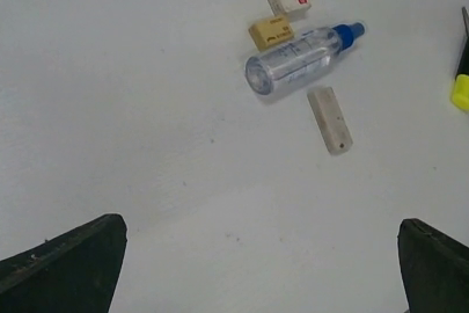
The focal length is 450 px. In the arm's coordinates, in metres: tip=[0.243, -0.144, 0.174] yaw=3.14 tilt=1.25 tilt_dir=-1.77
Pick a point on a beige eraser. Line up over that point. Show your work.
Beige eraser: at (322, 97)
Going straight down, the gripper lands at: (134, 270)
Gap right in the image ≈ 0.137 m
Gap up in the image ≈ 0.148 m
Image right, in the arm's axes = (cos(yaw), sin(yaw)) = (cos(3.14), sin(3.14)) = (-1.000, 0.002)
Image up, in the arm's axes = (-sin(yaw), cos(yaw)) = (-0.002, -1.000)
Move = gap right · image right + gap up · image up = 0.137 · (-1.000, 0.002) + 0.148 · (-0.002, -1.000) = (-0.137, -0.148) m
Goal = tip + move = (0.243, -0.144) + (-0.137, -0.148) = (0.106, -0.292) m
Length of the move = √((-0.137)² + (-0.148)²) = 0.202 m
Lined up to begin with (within 0.02 m)? 0.202 ≥ 0.02, so no
